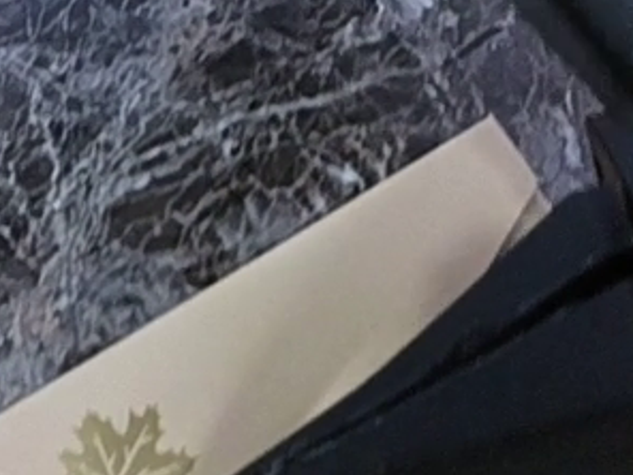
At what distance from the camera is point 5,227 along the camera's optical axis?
132mm

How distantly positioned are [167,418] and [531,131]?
0.333ft

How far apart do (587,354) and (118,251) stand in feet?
0.29

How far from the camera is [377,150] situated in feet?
0.50

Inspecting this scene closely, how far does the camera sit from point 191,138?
14.5cm

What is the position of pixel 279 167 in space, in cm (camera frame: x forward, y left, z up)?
(14.7, 0.8, 1.4)

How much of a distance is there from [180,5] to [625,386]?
0.405 ft

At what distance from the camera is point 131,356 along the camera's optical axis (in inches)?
5.08

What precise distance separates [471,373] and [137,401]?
64mm

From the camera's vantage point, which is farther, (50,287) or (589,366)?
(50,287)

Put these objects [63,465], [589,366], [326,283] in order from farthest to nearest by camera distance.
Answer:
[326,283], [63,465], [589,366]

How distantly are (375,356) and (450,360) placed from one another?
0.144ft

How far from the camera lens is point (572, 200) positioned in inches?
4.02

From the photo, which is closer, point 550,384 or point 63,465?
point 550,384

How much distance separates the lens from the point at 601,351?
7.7 cm

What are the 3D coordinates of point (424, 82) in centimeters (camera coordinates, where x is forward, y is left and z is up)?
(16.1, -2.4, 3.5)

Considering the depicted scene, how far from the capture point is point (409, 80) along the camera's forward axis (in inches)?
6.31

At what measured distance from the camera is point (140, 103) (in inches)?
5.73

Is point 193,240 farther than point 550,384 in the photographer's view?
Yes

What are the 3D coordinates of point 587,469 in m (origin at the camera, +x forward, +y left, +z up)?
(0.075, -0.030, -0.026)

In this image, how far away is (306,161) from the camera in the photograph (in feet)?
0.49

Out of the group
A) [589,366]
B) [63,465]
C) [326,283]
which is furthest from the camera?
[326,283]

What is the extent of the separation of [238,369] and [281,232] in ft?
0.09
